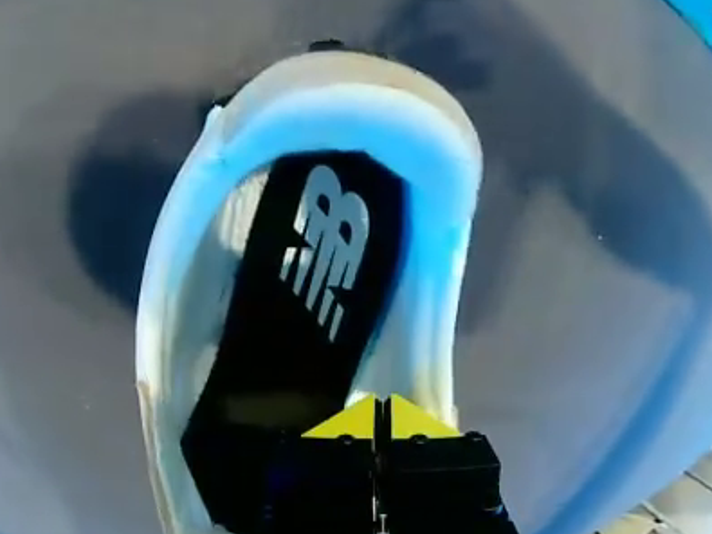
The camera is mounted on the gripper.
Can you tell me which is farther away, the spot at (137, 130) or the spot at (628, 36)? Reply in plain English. It would be the spot at (628, 36).
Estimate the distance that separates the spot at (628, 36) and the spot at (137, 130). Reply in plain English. The distance is about 330 millimetres.
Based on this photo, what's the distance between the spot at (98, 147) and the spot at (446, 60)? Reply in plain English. That's roughly 175 millimetres.
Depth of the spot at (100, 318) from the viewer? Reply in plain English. Close to 155 millimetres.
